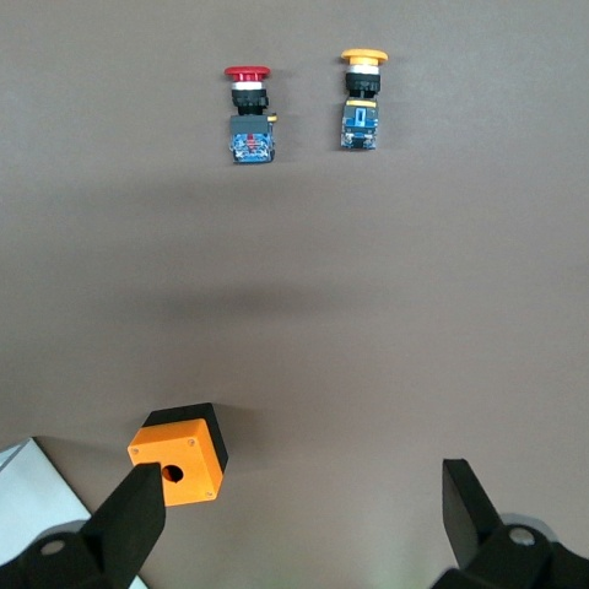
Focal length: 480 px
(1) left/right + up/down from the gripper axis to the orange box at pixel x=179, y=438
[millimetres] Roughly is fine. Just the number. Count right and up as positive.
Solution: [-136, -112]
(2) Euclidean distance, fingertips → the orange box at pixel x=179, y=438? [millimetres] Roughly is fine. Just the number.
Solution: 336
